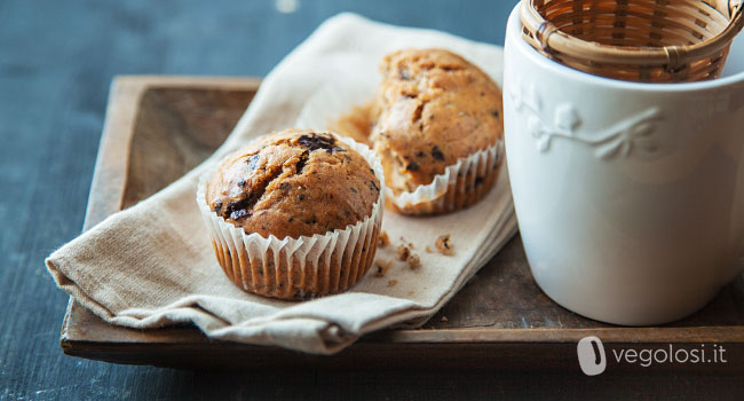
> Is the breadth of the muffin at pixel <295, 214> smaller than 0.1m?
Yes
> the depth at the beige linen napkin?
0.494m
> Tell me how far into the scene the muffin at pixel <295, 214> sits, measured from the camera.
0.458m
